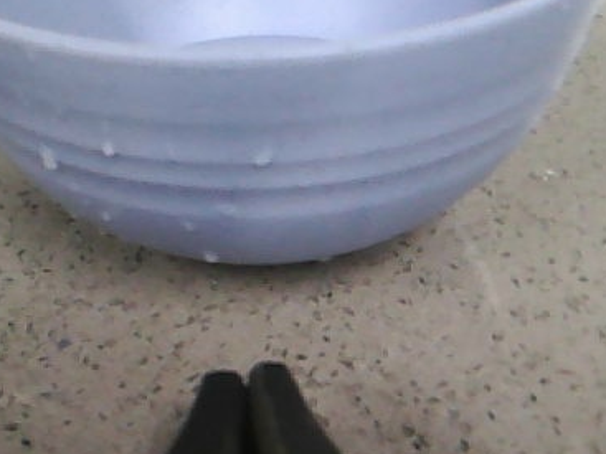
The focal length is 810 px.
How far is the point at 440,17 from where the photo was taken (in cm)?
22.2

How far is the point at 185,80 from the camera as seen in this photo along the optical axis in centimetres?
11.6

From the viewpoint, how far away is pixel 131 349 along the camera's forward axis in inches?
6.61

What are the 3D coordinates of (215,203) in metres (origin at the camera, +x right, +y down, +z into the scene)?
(-0.015, -0.004, 0.137)

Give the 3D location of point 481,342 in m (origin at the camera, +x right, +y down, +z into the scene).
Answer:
(0.037, 0.024, 0.171)

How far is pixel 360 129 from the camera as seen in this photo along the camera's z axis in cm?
12.7

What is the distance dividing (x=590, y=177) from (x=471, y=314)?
6.4 cm

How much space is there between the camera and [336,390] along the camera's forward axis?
0.529 feet

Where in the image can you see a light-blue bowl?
(263,45)

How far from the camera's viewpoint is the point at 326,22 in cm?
24.5

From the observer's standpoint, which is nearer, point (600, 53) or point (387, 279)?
point (387, 279)

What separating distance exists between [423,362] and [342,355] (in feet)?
0.054

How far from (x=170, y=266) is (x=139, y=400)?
0.129 ft

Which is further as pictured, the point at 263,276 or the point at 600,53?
the point at 600,53

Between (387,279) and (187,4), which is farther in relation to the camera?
(187,4)

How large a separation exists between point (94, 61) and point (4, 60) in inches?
0.75

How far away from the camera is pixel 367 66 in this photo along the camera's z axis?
0.117m

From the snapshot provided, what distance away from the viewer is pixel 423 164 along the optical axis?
0.140m
